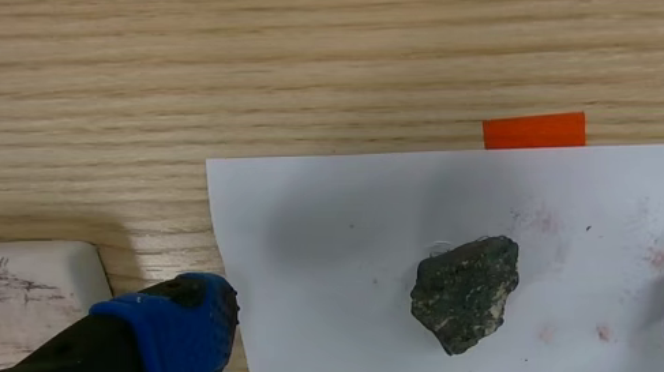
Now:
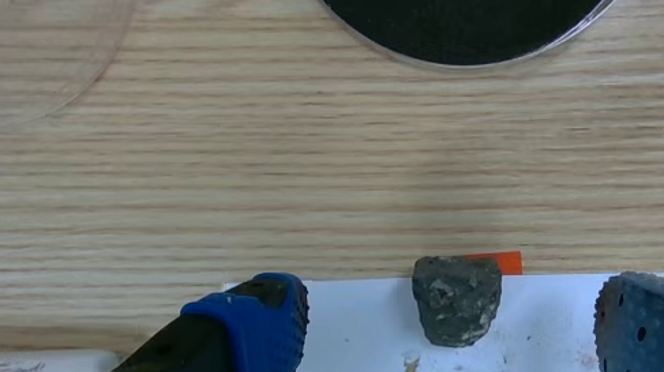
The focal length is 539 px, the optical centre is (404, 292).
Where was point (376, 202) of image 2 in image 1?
[392, 46]
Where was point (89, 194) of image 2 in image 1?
[28, 45]
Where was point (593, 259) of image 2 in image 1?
out of view
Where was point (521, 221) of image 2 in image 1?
[588, 69]
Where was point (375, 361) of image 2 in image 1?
[394, 256]
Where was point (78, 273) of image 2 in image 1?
[35, 149]
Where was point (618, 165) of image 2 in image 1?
out of view
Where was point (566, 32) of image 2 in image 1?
out of view
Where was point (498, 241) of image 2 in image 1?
[554, 99]
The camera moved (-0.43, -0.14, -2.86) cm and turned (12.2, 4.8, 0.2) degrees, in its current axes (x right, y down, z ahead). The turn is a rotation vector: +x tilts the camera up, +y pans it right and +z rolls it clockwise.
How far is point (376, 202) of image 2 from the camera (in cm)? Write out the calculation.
In image 1: (392, 46)
Lens distortion: small
Without the rotation = (392, 46) rotated by (-12.2, -4.8, -0.2) degrees = (348, 173)
Parallax in y = 173 - 202 = -29 px
Pixels from centre = 173 - 292 = -119 px
Depth = (focal length * move down - pixels from centre * move ahead) / parallax = (539 * (-0.14) - (-119) * (-2.86)) / (-29) = (-75.46 - 340.34) / (-29) = -415.8 / (-29) = 14.3 cm
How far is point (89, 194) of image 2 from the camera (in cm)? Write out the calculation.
In image 1: (28, 45)
Lens distortion: small
Without the rotation = (28, 45) rotated by (-12.2, -4.8, -0.2) degrees = (-13, 164)
Parallax in x = -13 - 89 = -102 px
Pixels from centre = -13 - 404 = -417 px
Depth = (focal length * move right - pixels from centre * move ahead) / parallax = (539 * (-0.43) - (-417) * (-2.86)) / (-102) = (-231.77 - 1192.62) / (-102) = -1424.39 / (-102) = 14.0 cm
